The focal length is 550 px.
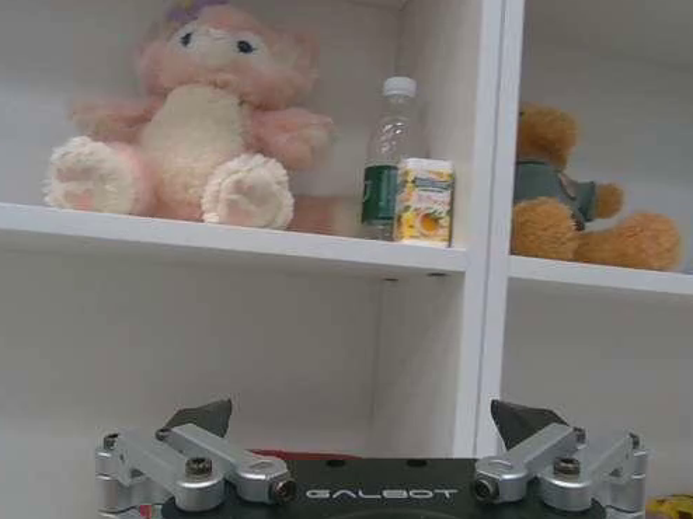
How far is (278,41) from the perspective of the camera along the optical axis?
0.581m

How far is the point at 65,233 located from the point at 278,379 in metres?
0.327

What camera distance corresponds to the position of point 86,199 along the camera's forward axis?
1.377 feet

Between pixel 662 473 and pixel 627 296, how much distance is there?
13.46 inches

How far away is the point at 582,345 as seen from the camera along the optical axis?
2.404 ft

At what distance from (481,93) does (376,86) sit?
25.4 cm

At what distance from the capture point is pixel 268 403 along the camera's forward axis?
0.635 m

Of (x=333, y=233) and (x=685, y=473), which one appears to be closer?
(x=333, y=233)

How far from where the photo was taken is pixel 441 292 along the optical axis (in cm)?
49.2

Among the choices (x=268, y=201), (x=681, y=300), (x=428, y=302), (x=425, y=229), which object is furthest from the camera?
(x=681, y=300)

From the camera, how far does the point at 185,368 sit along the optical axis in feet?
2.023

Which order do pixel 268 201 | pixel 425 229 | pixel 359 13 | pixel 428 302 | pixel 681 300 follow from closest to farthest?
1. pixel 268 201
2. pixel 425 229
3. pixel 428 302
4. pixel 681 300
5. pixel 359 13

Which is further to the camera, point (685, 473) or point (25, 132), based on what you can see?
point (685, 473)

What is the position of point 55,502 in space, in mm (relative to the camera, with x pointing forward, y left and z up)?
(574, 316, -264)

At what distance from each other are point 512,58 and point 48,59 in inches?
19.26

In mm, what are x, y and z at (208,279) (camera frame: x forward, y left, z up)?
(629, 159, -24)

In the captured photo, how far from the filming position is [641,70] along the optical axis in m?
0.781

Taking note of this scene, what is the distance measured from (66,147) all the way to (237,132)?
160 millimetres

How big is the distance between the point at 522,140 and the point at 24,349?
0.593m

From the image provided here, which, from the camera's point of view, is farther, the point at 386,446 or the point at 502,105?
the point at 386,446

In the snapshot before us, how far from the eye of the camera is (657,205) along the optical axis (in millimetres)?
777

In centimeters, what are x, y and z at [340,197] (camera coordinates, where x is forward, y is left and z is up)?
(61.9, 0.7, 6.9)

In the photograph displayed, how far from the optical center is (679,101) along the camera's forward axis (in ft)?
2.602
